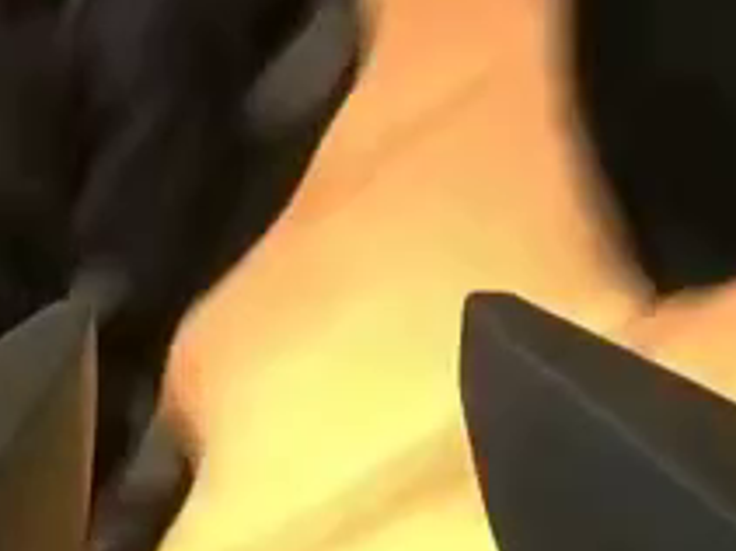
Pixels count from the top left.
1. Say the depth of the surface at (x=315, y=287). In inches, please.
14.0in
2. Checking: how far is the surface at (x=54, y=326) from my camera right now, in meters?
0.093m
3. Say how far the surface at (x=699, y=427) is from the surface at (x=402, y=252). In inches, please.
11.0in
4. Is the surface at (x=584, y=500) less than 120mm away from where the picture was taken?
Yes
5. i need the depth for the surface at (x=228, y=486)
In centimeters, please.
36.1cm
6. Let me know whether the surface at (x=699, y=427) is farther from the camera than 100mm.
No
